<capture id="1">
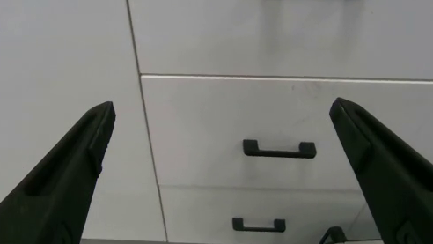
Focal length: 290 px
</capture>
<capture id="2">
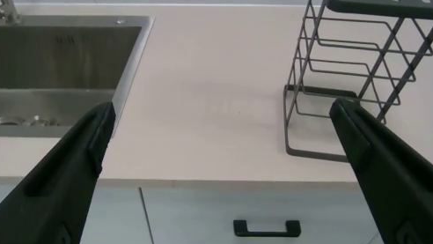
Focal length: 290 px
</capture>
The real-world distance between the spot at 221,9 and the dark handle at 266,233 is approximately fifty-five centimetres.
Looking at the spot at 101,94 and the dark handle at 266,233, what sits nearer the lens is the dark handle at 266,233.
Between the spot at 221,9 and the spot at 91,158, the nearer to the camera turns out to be the spot at 91,158.
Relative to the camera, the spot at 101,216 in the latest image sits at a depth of forty centimetres.
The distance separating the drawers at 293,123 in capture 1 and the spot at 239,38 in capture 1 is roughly fourteen centimetres.
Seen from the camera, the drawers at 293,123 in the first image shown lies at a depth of thirty-eight centimetres.
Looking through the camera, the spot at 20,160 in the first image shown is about forty-two centimetres away.
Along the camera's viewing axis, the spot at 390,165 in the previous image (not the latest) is nine centimetres out.
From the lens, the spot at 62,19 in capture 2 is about sixty-five centimetres away.
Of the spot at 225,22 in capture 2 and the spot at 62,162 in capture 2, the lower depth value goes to the spot at 62,162 in capture 2.
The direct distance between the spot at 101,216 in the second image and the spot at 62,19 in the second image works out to forty-nine centimetres.
